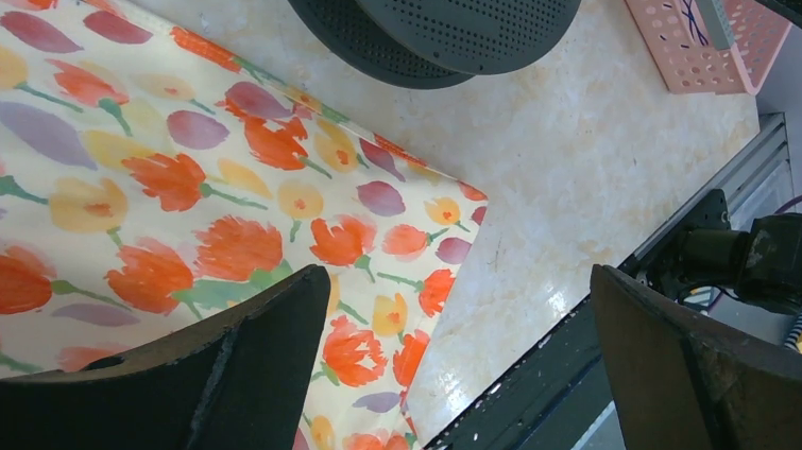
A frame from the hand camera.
### If the hand keeps moving straight where it points, how far until the fingertips are level with the pink basket at 699,67? (Unit: centimeters)
30.5

### Determine if the end effector, advanced 20 cm along its pointing direction, would still be short of the floral cloth at 192,183. Reply YES or NO.
NO

### Determine the left-right offset of the floral cloth at 192,183 from the fingertips. (Unit: centimeters)
13.6 to the left

### left or right of the gripper, the pink basket at 699,67?
right

